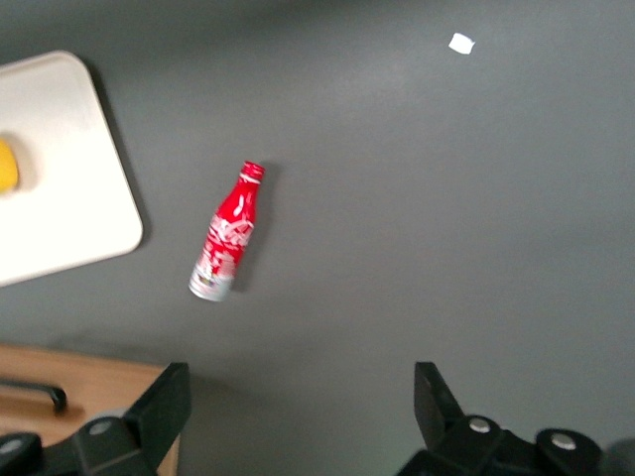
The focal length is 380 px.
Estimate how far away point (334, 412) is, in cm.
58.0
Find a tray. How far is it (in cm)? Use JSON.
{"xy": [60, 178], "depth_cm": 51.6}
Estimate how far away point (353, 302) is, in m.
0.548
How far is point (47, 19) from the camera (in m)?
0.481
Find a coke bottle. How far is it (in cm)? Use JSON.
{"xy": [226, 235], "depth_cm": 47.8}
